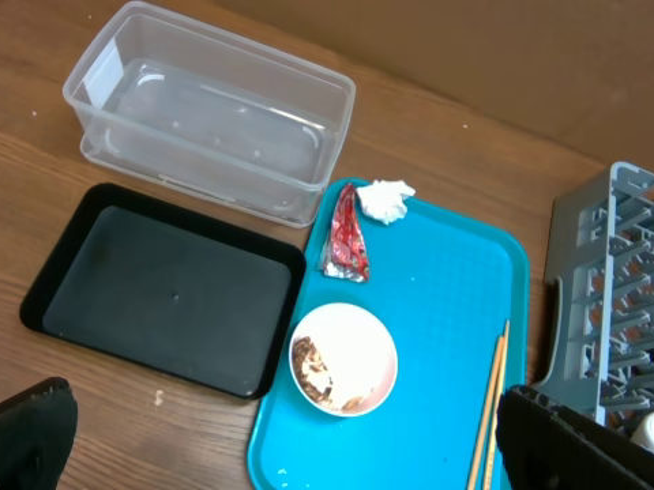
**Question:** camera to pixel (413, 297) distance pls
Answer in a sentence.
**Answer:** I'd say 23.0 inches.

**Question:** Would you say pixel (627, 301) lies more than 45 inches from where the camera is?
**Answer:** nope

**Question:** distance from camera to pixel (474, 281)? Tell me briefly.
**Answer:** Approximately 24.4 inches.

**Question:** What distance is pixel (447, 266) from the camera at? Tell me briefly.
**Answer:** 24.3 inches or so.

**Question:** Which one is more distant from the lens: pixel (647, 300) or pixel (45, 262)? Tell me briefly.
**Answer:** Farther: pixel (647, 300)

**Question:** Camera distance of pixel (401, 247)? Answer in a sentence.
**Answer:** It's about 24.1 inches away.

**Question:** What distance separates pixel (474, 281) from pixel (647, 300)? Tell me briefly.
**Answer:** roughly 10.0 inches

